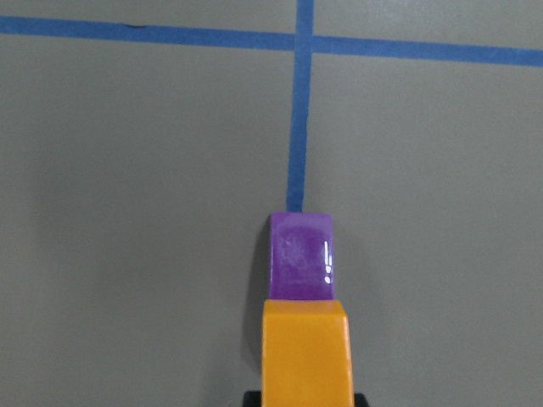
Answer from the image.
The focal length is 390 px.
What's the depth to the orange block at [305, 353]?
around 14.2 centimetres
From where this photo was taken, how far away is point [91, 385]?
around 21.6 centimetres
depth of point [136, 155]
around 22.0 centimetres
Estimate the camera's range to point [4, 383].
around 21.5 centimetres
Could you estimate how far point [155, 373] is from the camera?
around 21.7 centimetres
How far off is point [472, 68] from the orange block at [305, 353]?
around 18.7 centimetres
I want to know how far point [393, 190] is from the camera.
around 22.3 centimetres
